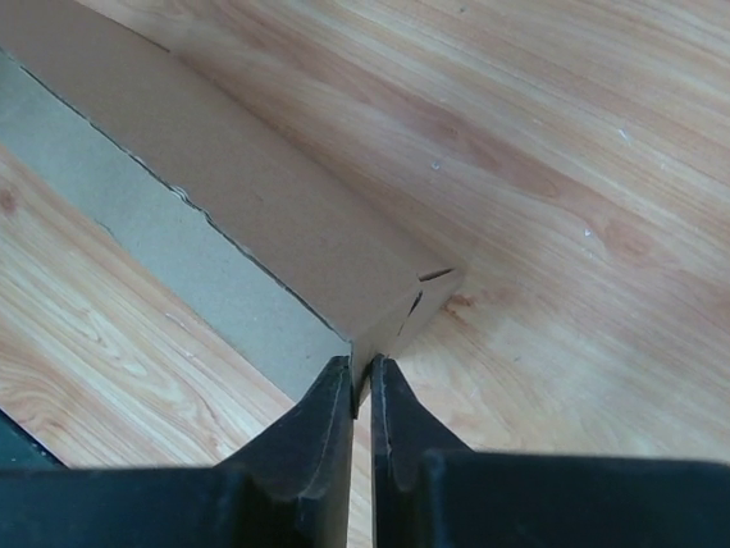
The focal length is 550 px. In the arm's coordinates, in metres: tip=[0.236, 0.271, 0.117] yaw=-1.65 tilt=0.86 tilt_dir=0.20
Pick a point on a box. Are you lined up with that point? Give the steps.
Box: at (302, 274)
Going straight down, the gripper lands at: (418, 331)
Offset right in the picture ≈ -0.009 m
Offset up in the picture ≈ 0.025 m
Picture right, in the arm's axes = (cos(yaw), sin(yaw)) = (cos(-1.65), sin(-1.65)) = (-0.079, -0.997)
Picture up, in the arm's axes = (-sin(yaw), cos(yaw)) = (0.997, -0.079)
Move = offset right · picture right + offset up · picture up = -0.009 · (-0.079, -0.997) + 0.025 · (0.997, -0.079) = (0.026, 0.007) m
Goal = tip + move = (0.236, 0.271) + (0.026, 0.007) = (0.262, 0.278) m
Distance to move = √(0.026² + 0.007²) = 0.027 m
Lined up (within 0.02 m)? 0.027 ≥ 0.02, so no
